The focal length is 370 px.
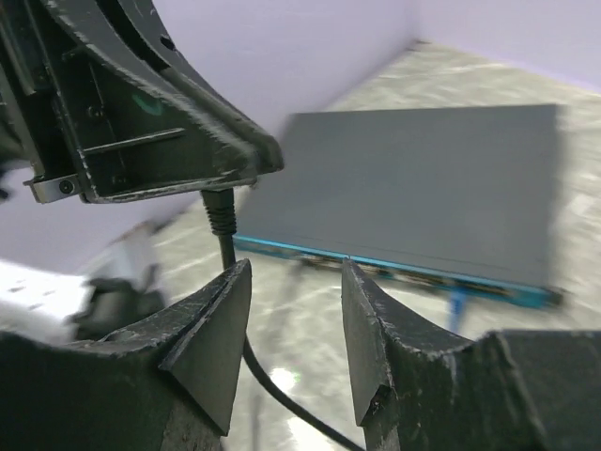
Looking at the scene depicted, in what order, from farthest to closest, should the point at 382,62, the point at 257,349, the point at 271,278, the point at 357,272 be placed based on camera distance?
the point at 382,62 > the point at 271,278 > the point at 257,349 > the point at 357,272

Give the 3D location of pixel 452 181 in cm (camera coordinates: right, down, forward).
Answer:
(19.1, -5.5, 48.6)

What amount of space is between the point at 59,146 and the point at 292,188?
43.7 cm

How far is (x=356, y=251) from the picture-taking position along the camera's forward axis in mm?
476

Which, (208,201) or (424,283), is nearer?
(208,201)

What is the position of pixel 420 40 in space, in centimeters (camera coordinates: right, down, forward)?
(25.2, -40.8, 82.0)

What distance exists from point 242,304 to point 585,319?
1.313 ft

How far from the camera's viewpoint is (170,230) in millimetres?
713

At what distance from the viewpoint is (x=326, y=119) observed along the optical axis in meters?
0.668

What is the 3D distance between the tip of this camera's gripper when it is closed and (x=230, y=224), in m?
0.039

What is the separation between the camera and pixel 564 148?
504mm

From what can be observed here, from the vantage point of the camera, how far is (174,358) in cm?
6.8

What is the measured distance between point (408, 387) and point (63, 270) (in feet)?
2.775

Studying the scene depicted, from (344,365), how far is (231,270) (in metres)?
0.351

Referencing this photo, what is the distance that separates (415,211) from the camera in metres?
0.479

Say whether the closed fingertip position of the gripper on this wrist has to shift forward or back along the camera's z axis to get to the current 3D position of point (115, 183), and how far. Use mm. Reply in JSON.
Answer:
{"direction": "forward", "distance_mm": 19}

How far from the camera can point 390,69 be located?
77.0 centimetres

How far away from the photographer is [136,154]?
167 mm

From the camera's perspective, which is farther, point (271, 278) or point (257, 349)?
point (271, 278)

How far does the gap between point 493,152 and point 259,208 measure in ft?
1.140

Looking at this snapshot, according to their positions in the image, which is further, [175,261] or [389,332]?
[175,261]

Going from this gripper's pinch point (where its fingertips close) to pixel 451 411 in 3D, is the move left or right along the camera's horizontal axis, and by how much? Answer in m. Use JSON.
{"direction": "right", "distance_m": 0.022}

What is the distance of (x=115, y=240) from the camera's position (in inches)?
29.42

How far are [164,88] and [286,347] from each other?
39.6cm

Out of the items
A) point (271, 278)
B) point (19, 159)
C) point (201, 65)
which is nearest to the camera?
point (19, 159)

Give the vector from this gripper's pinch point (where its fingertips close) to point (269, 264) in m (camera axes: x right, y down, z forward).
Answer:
(-0.053, 0.045, 0.422)

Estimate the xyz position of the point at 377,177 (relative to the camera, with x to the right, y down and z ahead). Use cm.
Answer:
(10.3, -6.7, 53.9)
